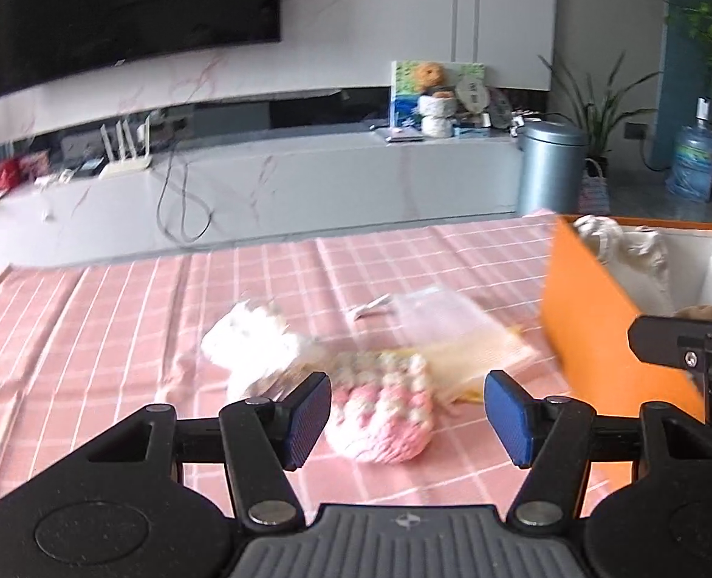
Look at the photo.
Pixel <378, 17> is at a depth of 1501 millimeters.
The orange box at <599, 328> is at a depth of 294 millimeters.
The pink checked cloth at <101, 328> is at a depth of 447 millimeters.
The fluffy white toy at <250, 346> is at a depth of 329 millimeters.
Pixel <619, 88> is at a depth of 1793 millimeters.
